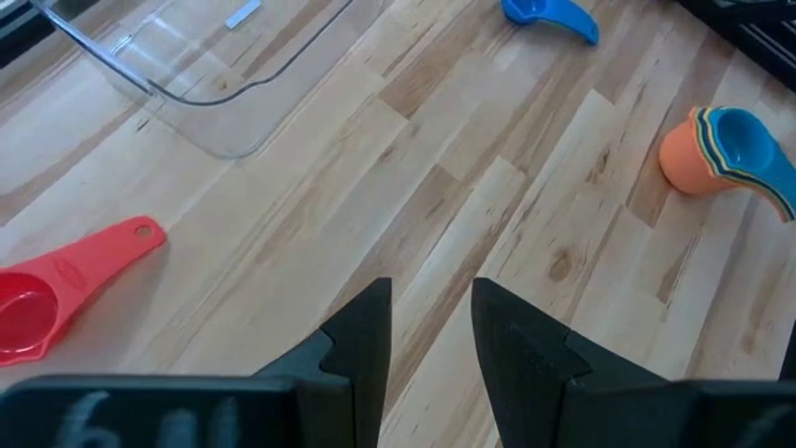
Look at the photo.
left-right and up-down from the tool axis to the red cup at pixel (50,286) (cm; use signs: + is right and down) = [-24, 7]
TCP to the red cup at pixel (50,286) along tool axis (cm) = 14
